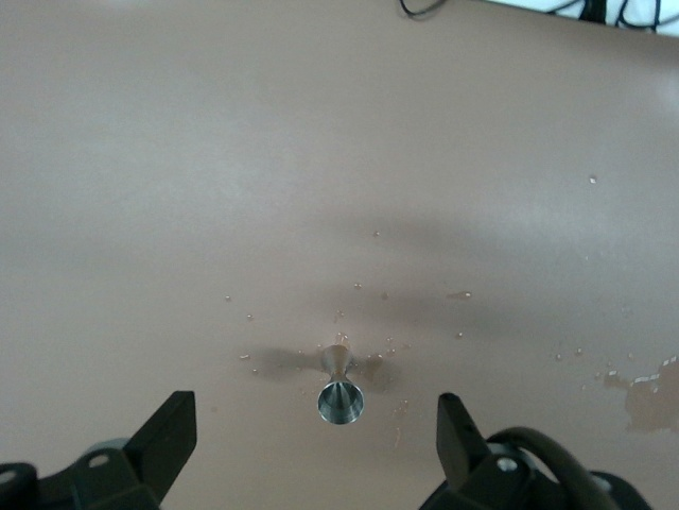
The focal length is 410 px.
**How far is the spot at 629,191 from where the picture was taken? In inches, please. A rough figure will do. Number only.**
20

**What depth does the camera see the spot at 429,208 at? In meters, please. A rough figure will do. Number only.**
0.51

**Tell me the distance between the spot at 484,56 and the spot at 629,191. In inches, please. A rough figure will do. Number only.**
10

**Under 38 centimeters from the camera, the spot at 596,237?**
no

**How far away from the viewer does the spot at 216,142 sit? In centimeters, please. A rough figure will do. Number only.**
49

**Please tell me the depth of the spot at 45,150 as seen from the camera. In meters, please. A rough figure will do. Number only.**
0.48

